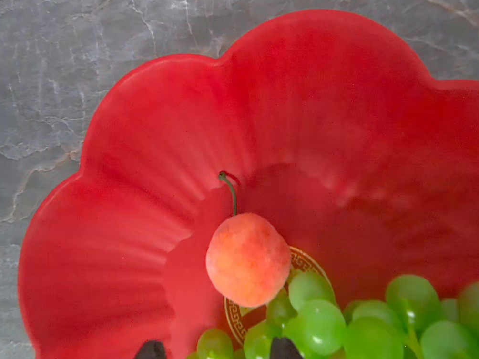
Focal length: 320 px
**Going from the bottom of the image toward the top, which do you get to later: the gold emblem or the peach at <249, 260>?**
The peach

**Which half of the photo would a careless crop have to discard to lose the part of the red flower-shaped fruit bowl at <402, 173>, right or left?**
Right

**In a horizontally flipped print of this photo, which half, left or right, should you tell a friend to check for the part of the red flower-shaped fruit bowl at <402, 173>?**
Left

